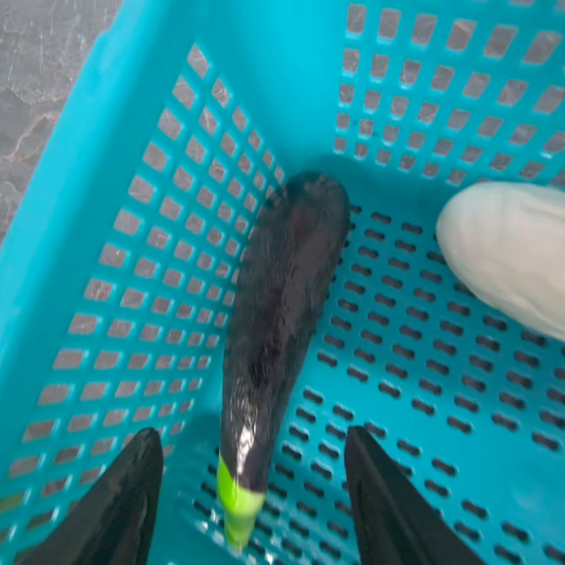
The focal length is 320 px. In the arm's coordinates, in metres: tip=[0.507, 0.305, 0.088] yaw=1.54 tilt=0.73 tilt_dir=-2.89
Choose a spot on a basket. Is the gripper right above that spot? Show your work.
Basket: pixel (422, 97)
Going straight down, the gripper lands at: (271, 422)
Offset right in the picture ≈ 0.063 m
Offset up in the picture ≈ 0.110 m
Picture right, in the arm's axes = (cos(yaw), sin(yaw)) = (cos(1.54), sin(1.54)) = (0.031, 1.000)
Picture up, in the arm's axes = (-sin(yaw), cos(yaw)) = (-1.000, 0.031)
Move = offset right · picture right + offset up · picture up = 0.063 · (0.031, 1.000) + 0.110 · (-1.000, 0.031) = (-0.108, 0.066) m
Goal = tip + move = (0.507, 0.305) + (-0.108, 0.066) = (0.399, 0.371) m
Distance to move = √((-0.108)² + 0.066²) = 0.127 m
Lined up (within 0.02 m)? 0.127 ≥ 0.02, so no
